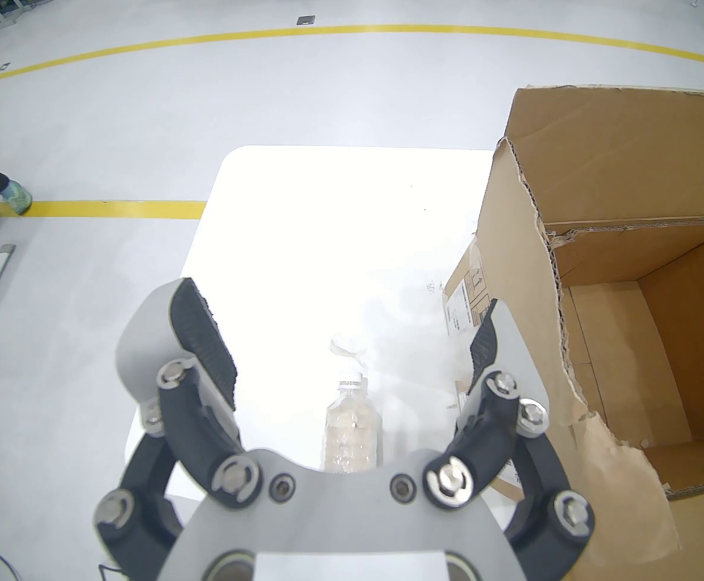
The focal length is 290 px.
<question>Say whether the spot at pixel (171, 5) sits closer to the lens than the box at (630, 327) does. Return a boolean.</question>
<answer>false</answer>
